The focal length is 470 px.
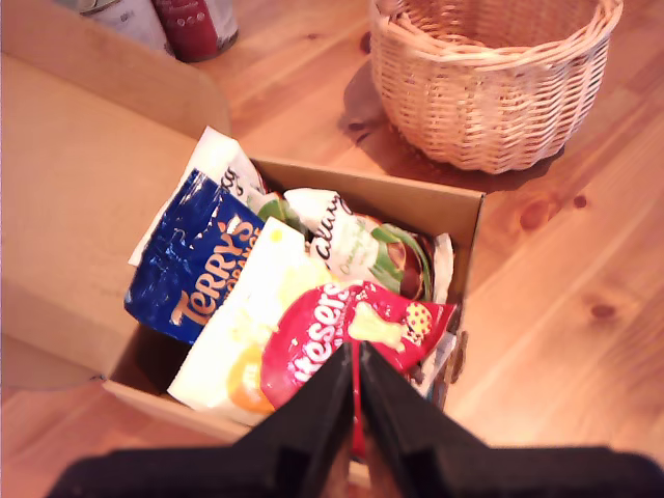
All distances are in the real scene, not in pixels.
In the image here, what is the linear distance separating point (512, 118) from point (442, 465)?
0.342 meters

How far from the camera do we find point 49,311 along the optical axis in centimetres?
28.7

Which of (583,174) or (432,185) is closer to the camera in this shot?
(432,185)

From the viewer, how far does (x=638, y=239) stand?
0.373m

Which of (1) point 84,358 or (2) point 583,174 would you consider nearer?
(1) point 84,358

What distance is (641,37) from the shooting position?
0.502 m

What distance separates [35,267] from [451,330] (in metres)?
0.269

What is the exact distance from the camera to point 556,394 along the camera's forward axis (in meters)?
0.316

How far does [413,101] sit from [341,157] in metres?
0.110

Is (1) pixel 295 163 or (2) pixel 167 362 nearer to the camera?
(2) pixel 167 362

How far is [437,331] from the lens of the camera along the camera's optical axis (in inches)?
11.58

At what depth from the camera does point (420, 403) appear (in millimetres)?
94

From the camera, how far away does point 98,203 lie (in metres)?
0.327

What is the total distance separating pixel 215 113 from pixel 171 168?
0.053 metres

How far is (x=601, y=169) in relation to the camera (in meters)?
0.413

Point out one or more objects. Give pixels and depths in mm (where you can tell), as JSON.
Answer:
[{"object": "pale white-green bag", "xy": [367, 250], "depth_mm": 317}, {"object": "red bag", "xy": [333, 341]}]

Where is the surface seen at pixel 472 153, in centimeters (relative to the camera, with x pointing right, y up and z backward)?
(10.8, 8.2, -38.0)

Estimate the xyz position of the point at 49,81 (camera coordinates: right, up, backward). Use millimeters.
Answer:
(-215, 128, -348)
